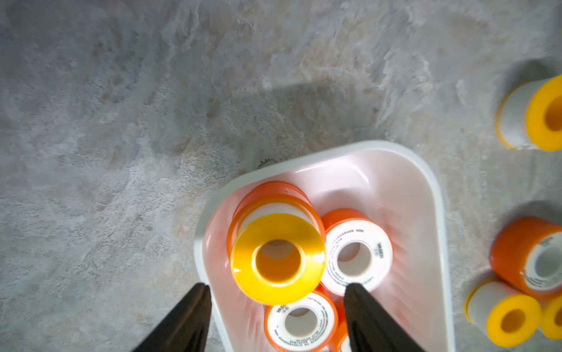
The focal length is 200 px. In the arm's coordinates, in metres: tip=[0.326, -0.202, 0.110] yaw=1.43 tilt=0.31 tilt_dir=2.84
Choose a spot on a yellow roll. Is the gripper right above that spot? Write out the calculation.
Yellow roll: pixel (264, 262)
Spot straight below the gripper: (275, 248)
Offset right in the image ≈ -0.007 m
Offset up in the image ≈ -0.005 m
Image right, in the arm's axes = (cos(yaw), sin(yaw)) = (cos(1.43), sin(1.43)) = (0.140, 0.990)
Image up, in the arm's axes = (-sin(yaw), cos(yaw)) = (-0.990, 0.140)
Move = offset right × image right + offset up × image up = -0.007 × (0.140, 0.990) + (-0.005) × (-0.990, 0.140) = (0.004, -0.008) m
Goal = tip + move = (0.326, -0.202) + (0.004, -0.008) = (0.330, -0.210) m
Length of the move = √(0.004² + (-0.008)²) = 0.009 m
Lined up (within 0.02 m)? 0.009 < 0.02, so yes
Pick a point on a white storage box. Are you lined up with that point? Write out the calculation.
White storage box: pixel (371, 176)
Spot straight below the gripper: (275, 248)
Offset right in the image ≈ 0.094 m
Offset up in the image ≈ 0.037 m
Image right, in the arm's axes = (cos(yaw), sin(yaw)) = (cos(1.43), sin(1.43)) = (0.140, 0.990)
Image up, in the arm's axes = (-sin(yaw), cos(yaw)) = (-0.990, 0.140)
Move = offset right × image right + offset up × image up = 0.094 × (0.140, 0.990) + 0.037 × (-0.990, 0.140) = (-0.023, 0.098) m
Goal = tip + move = (0.326, -0.202) + (-0.023, 0.098) = (0.303, -0.104) m
Length of the move = √((-0.023)² + 0.098²) = 0.101 m
Lined up (within 0.02 m)? 0.101 ≥ 0.02, so no
